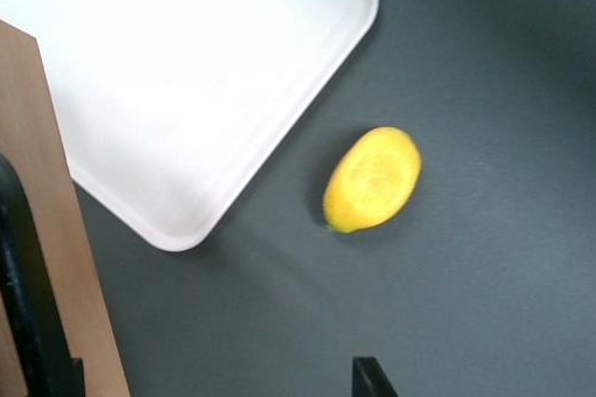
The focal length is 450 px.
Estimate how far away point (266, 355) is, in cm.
37.9
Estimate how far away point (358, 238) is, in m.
0.360
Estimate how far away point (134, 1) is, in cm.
36.0
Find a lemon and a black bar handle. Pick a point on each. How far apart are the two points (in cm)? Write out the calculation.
Lemon: at (373, 176), depth ≈ 31.4 cm
Black bar handle: at (11, 280), depth ≈ 10.7 cm
Difference in the image plane ≈ 15.2 cm
Depth difference = 31.4 - 10.7 = 20.7 cm
Total distance = √(difference in the image plane² + depth difference²) = √(15.2² + 20.7²) = 25.7 cm
